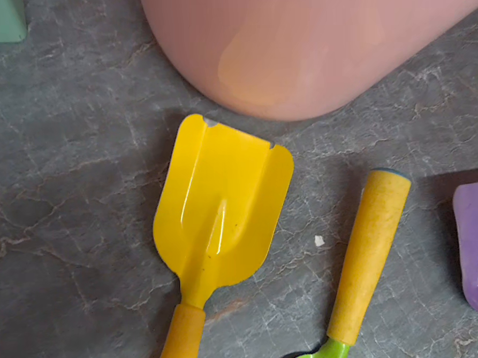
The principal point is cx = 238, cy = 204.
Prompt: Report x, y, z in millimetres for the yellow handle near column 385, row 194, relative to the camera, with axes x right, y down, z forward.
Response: (89, -7, 216)

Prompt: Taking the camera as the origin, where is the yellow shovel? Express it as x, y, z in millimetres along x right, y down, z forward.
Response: (-5, -14, 218)

